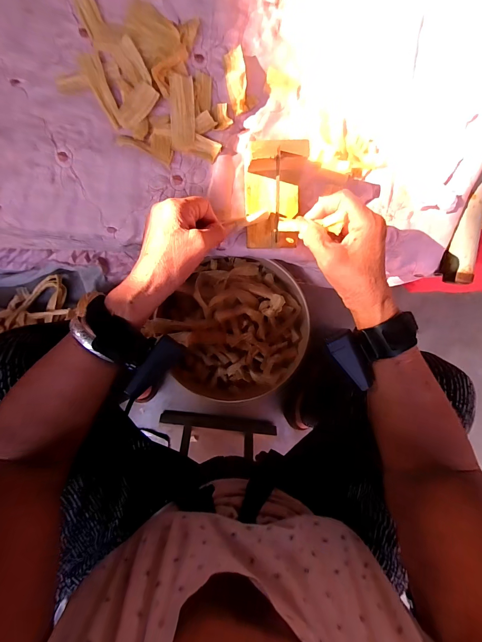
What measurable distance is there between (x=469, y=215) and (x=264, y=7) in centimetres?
34.5

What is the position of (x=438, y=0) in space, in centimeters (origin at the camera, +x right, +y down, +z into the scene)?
(23.2, -37.8, 34.8)

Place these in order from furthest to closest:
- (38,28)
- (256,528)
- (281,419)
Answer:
(281,419) > (38,28) > (256,528)

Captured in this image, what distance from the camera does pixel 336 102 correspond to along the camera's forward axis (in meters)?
0.358

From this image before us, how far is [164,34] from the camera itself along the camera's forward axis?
33.3 cm

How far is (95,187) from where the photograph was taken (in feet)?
1.147

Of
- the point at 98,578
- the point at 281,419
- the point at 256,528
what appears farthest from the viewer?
the point at 281,419

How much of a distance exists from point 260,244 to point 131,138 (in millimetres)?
194

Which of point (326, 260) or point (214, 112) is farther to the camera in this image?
point (214, 112)

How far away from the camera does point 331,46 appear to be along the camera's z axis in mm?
355

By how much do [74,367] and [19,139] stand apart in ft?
0.908

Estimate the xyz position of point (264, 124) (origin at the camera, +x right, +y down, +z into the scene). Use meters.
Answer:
(0.028, -0.235, 0.353)

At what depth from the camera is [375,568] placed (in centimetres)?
24.5

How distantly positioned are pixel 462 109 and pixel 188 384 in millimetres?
540

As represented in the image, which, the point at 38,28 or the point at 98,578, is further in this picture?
the point at 38,28

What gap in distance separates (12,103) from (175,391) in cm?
59.9

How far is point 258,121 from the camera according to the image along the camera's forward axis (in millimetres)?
353

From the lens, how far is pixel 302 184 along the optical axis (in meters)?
0.361

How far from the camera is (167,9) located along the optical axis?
33.3 centimetres

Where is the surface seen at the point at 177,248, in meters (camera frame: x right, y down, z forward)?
(-0.059, -0.068, 0.278)

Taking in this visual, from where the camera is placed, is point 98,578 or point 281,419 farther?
point 281,419

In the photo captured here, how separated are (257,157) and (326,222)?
3.76 inches

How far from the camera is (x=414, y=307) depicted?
2.489 ft
